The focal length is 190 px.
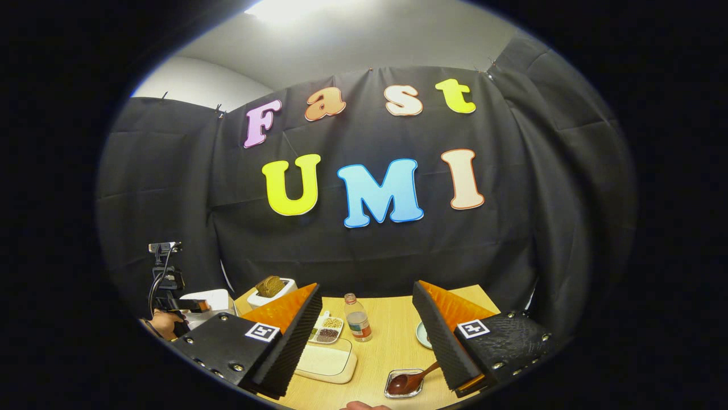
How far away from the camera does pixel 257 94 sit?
1.290 m

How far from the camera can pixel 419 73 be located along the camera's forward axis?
0.732 meters

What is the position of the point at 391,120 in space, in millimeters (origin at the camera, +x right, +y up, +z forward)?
(118, 458, 749)

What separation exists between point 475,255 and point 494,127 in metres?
0.716

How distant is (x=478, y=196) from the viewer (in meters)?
0.690

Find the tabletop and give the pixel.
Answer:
(392, 347)

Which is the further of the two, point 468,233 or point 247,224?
point 247,224

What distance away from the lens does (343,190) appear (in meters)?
0.772

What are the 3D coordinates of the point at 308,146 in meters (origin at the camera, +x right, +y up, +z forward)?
(-0.272, 0.329, 0.788)

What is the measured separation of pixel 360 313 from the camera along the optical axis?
40.9cm

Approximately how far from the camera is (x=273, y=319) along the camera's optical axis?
8.0cm

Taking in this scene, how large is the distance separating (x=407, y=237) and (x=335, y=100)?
834 millimetres

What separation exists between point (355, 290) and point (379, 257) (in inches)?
8.69

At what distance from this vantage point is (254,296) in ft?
1.530

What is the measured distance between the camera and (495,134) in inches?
26.28

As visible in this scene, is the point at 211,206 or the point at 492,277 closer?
the point at 492,277

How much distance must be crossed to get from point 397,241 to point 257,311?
27.28 inches
